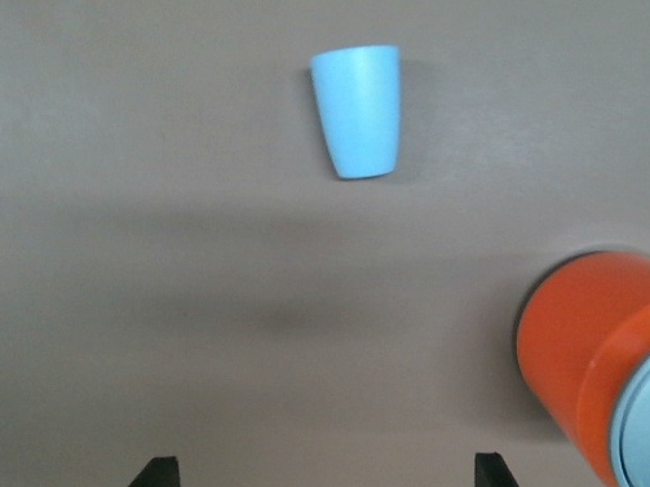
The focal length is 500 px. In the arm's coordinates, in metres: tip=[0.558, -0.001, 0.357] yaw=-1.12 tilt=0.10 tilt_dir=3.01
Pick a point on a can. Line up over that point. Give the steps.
Can: at (644, 354)
Where the gripper would land: (366, 267)
Error right in the image ≈ 0.190 m
Error up in the image ≈ -0.025 m
Image right, in the arm's axes = (cos(yaw), sin(yaw)) = (cos(-1.12), sin(-1.12)) = (0.436, -0.900)
Image up, in the arm's axes = (-sin(yaw), cos(yaw)) = (0.900, 0.436)
Move = error right * image right + error up * image up = 0.190 * (0.436, -0.900) + (-0.025) * (0.900, 0.436) = (0.060, -0.182) m
New position = tip + move = (0.558, -0.001) + (0.060, -0.182) = (0.618, -0.183) m
Distance to move = sqrt(0.060^2 + (-0.182)^2) = 0.192 m
Lined up before moving (within 0.02 m)? 0.192 >= 0.02, so no
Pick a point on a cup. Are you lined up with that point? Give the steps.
Cup: at (356, 80)
Where the gripper would land: (366, 267)
Error right in the image ≈ -0.004 m
Error up in the image ≈ 0.171 m
Image right, in the arm's axes = (cos(yaw), sin(yaw)) = (cos(-1.12), sin(-1.12)) = (0.436, -0.900)
Image up, in the arm's axes = (-sin(yaw), cos(yaw)) = (0.900, 0.436)
Move = error right * image right + error up * image up = -0.004 * (0.436, -0.900) + 0.171 * (0.900, 0.436) = (0.152, 0.078) m
New position = tip + move = (0.558, -0.001) + (0.152, 0.078) = (0.710, 0.077) m
Distance to move = sqrt(0.152^2 + 0.078^2) = 0.171 m
Lined up (within 0.02 m)? 0.171 >= 0.02, so no
